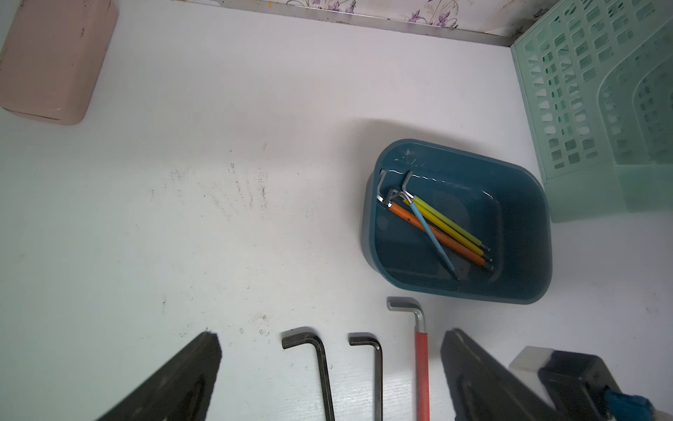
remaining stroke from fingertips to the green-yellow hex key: 217 millimetres
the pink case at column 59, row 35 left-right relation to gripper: left
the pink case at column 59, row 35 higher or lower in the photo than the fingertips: higher
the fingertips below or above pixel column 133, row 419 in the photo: above
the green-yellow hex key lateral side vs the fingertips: right
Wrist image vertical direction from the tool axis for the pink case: up
